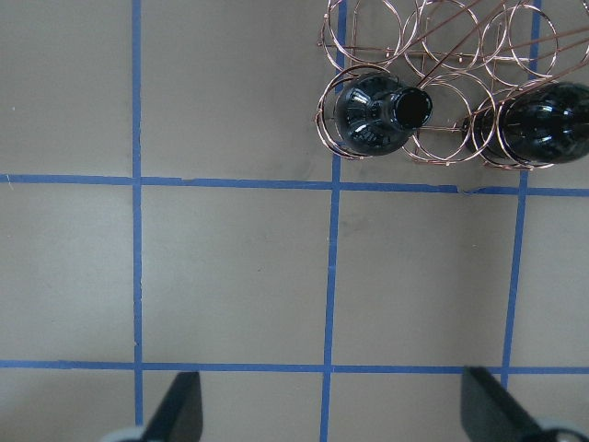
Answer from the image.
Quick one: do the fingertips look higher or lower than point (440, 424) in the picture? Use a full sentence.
The fingertips are higher in the picture.

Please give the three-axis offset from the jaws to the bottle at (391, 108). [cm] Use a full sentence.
The gripper-frame move from the fingertips to the bottle at (391, 108) is 4.8 cm right, 12.0 cm up and 12.3 cm forward.

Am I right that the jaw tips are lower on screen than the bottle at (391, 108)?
Yes.

